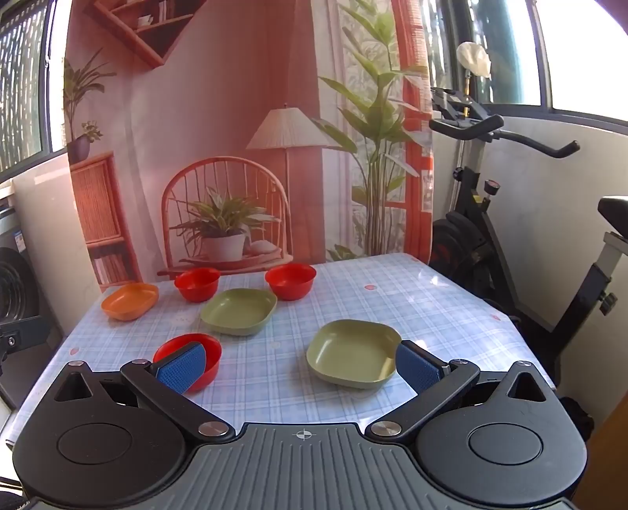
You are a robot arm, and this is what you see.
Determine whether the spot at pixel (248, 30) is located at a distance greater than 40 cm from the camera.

Yes

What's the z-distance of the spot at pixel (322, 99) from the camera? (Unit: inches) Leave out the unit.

29.7

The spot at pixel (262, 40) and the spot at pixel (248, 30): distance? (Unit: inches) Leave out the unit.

2.2

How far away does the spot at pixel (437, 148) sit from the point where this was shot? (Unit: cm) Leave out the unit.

114.4

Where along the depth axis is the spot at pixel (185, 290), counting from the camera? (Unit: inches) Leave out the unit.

24.9

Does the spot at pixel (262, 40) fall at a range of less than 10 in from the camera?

No

